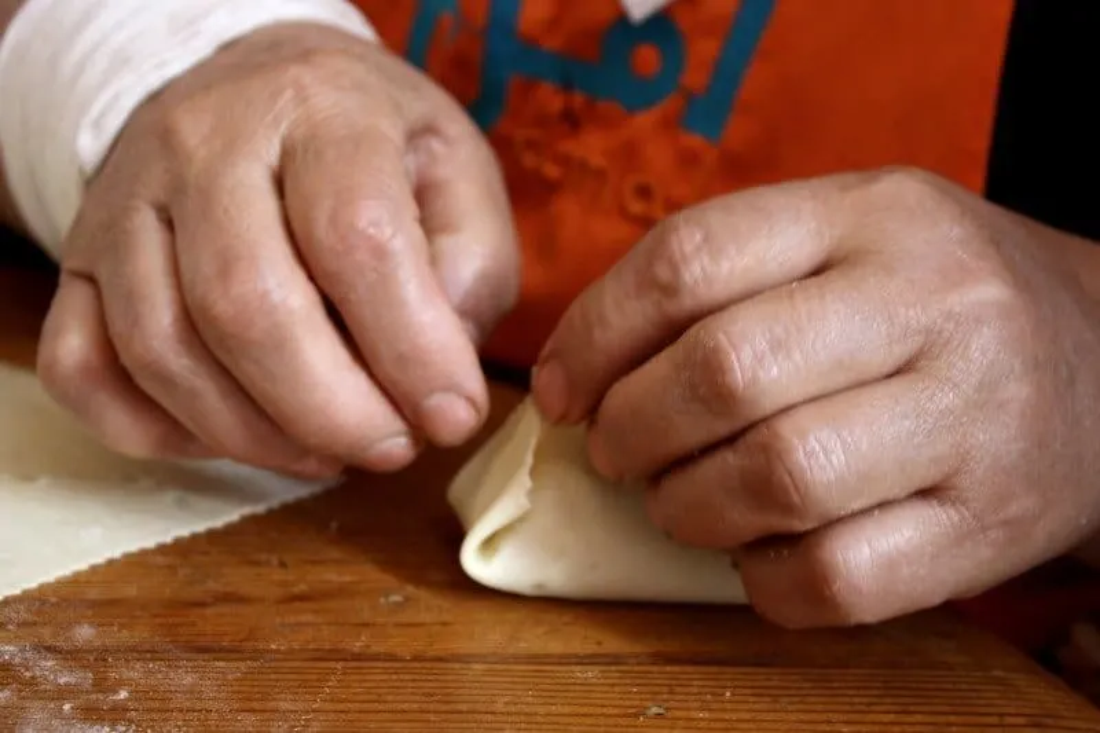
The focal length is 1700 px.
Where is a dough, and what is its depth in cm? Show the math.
Pixel: (572, 526)
Endpoints: (459, 473), (743, 603)
Size in the image = sqrt((743 - 459)^2 + (603 - 473)^2) = 312 px
Actual size ≈ 5.6 cm
Depth = focal length * actual size / size in the image = 1700 * 5.6 / 312 = 30.5 cm
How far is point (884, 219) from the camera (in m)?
0.29
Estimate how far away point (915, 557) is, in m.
0.29
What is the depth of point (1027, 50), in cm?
38.4
